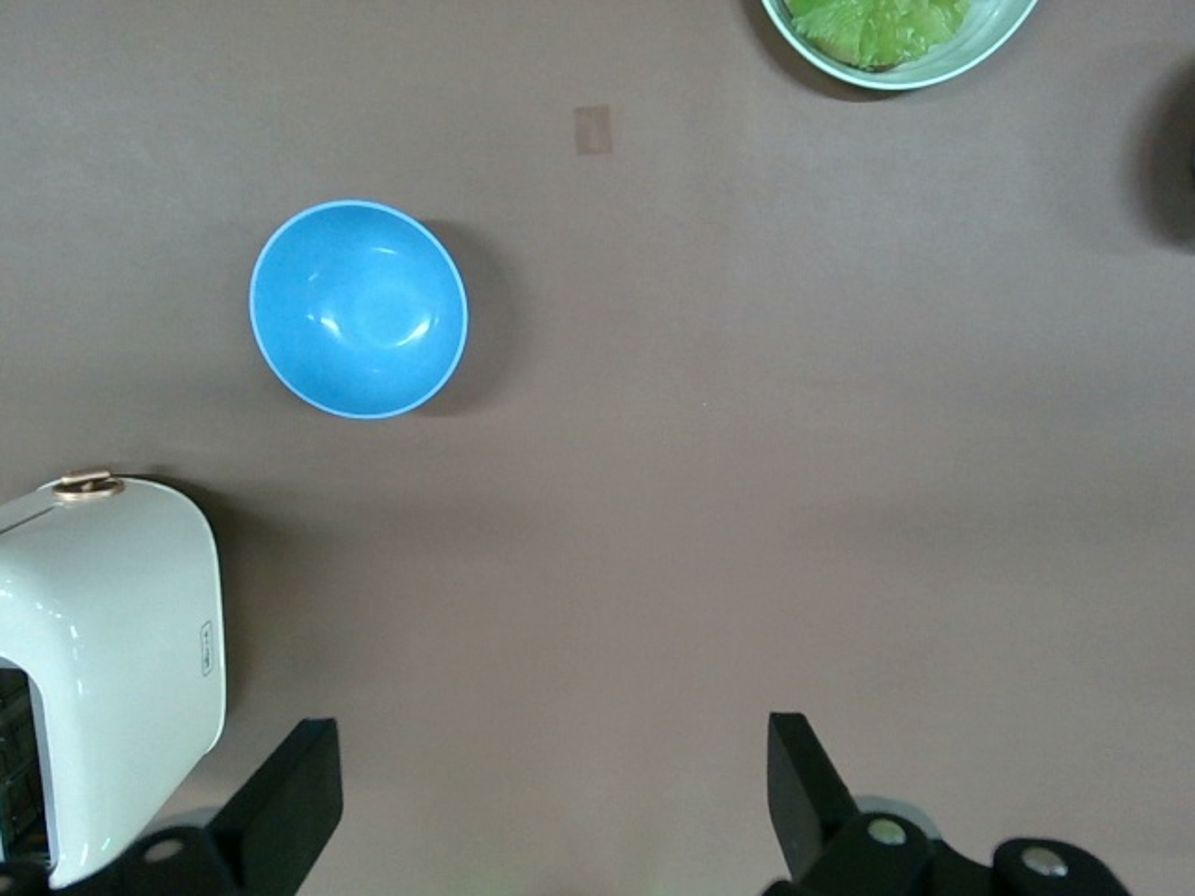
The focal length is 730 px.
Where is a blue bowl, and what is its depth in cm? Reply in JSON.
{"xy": [359, 312], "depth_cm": 49.6}
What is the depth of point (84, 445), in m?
0.526
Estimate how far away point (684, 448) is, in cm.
53.7
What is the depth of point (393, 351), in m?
0.499
